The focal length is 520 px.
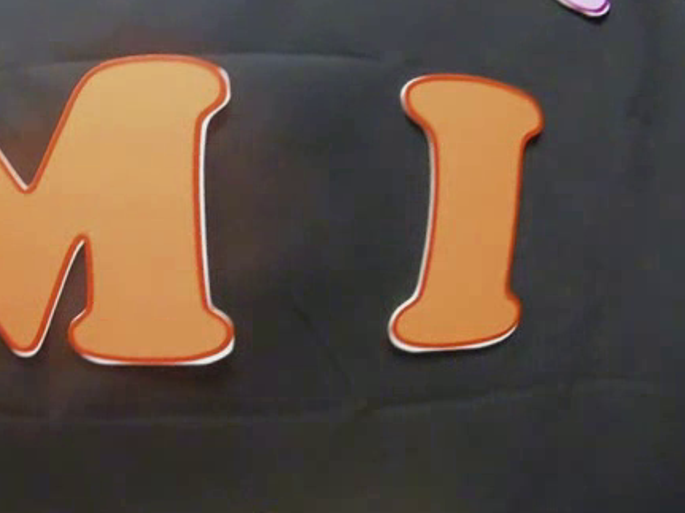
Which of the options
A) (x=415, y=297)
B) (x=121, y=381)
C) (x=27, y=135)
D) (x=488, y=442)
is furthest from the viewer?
(x=488, y=442)

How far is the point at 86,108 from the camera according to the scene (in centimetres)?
37.5

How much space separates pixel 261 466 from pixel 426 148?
1.343ft

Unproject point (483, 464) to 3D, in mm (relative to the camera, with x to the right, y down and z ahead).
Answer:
(214, 285, 612)

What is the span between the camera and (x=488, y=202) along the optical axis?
20.01 inches

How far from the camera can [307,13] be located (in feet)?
1.398

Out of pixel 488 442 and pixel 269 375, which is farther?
pixel 488 442

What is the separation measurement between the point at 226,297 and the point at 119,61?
10.14 inches

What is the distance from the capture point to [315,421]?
51.6 cm

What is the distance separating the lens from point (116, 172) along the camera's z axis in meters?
0.391

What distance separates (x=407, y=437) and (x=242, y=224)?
334 millimetres

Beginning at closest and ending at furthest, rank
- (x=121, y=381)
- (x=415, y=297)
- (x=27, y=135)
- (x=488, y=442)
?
1. (x=27, y=135)
2. (x=121, y=381)
3. (x=415, y=297)
4. (x=488, y=442)

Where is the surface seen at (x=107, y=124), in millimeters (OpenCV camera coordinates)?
(-186, -132, 383)

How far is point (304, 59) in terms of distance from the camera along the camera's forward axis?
0.430 m

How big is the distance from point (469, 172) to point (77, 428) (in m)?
0.497

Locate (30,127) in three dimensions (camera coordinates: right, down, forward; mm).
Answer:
(-252, -136, 365)

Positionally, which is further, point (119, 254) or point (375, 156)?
point (375, 156)

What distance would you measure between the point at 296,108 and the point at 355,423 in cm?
36.2

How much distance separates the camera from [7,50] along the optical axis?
1.163 feet

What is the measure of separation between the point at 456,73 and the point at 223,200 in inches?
10.99

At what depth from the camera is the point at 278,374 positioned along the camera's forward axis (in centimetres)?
48.5

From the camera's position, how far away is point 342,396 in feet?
1.688
